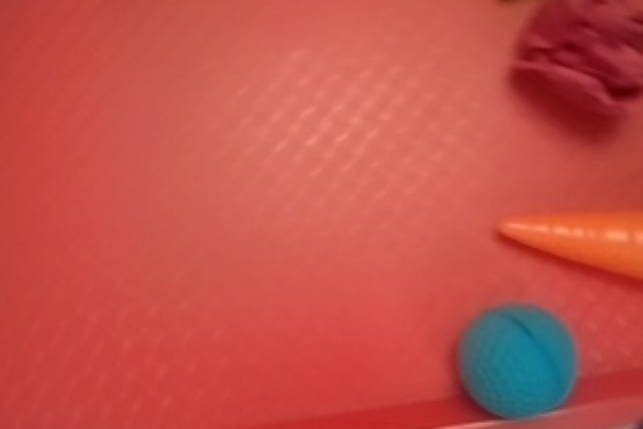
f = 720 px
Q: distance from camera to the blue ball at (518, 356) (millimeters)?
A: 232
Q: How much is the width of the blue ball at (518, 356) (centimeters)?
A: 3.8
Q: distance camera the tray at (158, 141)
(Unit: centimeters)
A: 26.5
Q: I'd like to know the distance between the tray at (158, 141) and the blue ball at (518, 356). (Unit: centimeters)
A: 15.2
